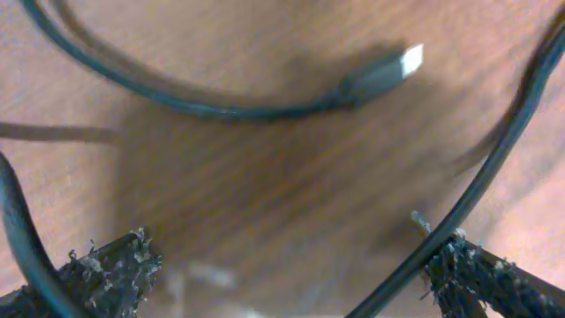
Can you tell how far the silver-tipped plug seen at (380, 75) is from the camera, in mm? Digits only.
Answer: 100
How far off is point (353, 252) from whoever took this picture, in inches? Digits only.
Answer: 3.9
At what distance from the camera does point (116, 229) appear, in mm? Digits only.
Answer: 99
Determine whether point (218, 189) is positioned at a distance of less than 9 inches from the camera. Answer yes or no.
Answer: yes
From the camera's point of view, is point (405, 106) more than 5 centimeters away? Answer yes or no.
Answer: yes
